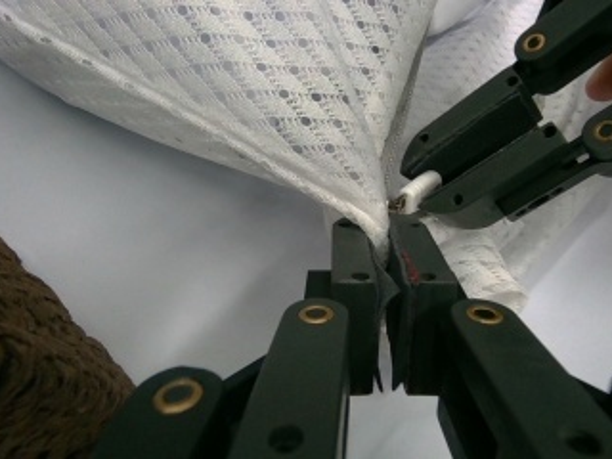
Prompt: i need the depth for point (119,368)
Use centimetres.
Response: 11.4 centimeters

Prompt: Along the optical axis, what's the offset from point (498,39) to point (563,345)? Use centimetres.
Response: -4.4 centimeters

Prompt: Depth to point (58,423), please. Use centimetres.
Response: 8.3 centimeters

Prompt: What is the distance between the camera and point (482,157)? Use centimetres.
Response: 12.3 centimeters

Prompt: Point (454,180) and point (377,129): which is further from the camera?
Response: Point (454,180)

